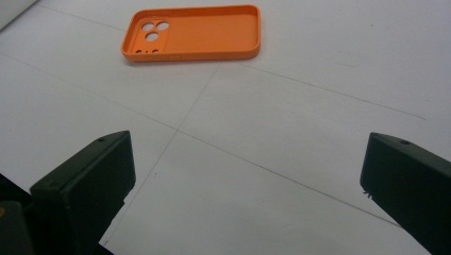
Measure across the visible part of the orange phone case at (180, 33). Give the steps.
True size ~ 15.7 cm
Edge pixels: (125, 35), (259, 31)
Size in pixels = sqrt((259 - 125)**2 + (35 - 31)**2) = 134 px
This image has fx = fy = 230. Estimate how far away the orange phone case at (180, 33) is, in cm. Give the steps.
Depth = focal length * true size / size in pixels = 230 * 15.7 / 134 = 26.9 cm
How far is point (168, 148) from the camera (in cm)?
20.9
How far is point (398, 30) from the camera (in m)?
0.23
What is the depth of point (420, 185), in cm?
6.8
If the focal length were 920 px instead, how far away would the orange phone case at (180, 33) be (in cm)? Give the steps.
Depth = focal length * true size / size in pixels = 920 * 15.7 / 134 = 107.8 cm
